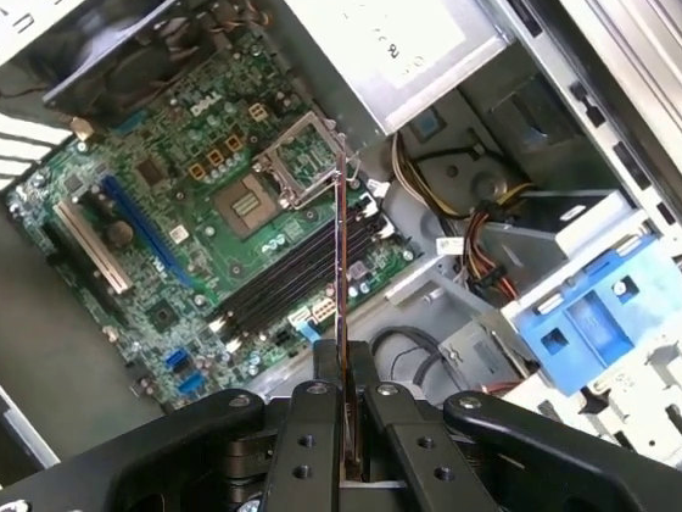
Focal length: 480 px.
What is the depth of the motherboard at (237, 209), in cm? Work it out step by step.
Real size ≈ 24.6 cm
Edge pixels: (90, 312), (338, 140)
Size in pixels = √((338 − 90)² + (312 − 140)²) = 302 px
Depth = focal length × real size ÷ size in pixels = 480 × 24.6 ÷ 302 = 39.1 cm
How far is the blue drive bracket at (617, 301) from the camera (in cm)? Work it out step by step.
Real size ≈ 8.2 cm
Edge pixels: (538, 361), (672, 262)
Size in pixels = √((672 − 538)² + (361 − 262)²) = 167 px
Depth = focal length × real size ÷ size in pixels = 480 × 8.2 ÷ 167 = 23.6 cm
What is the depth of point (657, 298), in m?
0.23
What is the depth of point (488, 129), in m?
0.39
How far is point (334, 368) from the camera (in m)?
0.14
